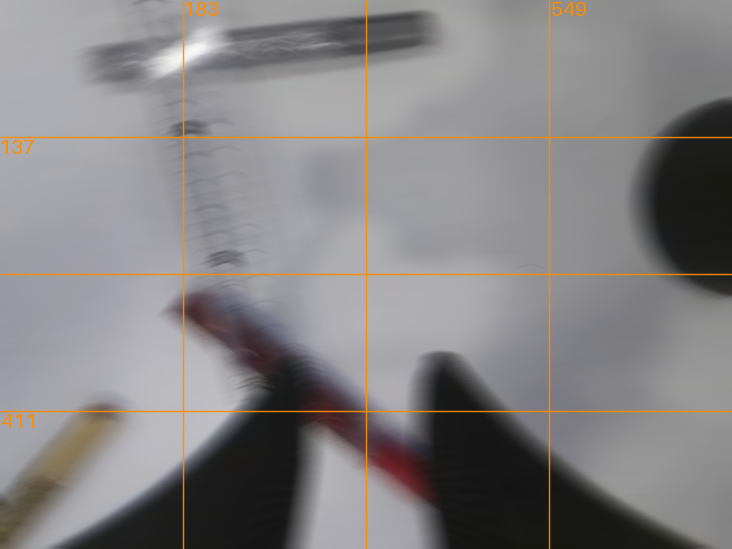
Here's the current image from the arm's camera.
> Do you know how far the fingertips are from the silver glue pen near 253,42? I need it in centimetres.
14.3 cm
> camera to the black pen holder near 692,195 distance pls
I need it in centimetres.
21.4 cm
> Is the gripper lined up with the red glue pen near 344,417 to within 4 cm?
No
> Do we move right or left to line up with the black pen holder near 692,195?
Right
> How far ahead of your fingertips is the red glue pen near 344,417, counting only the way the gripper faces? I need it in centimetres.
7.7 cm
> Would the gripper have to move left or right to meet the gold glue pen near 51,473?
Left
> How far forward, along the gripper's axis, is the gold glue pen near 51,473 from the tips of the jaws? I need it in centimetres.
6.9 cm
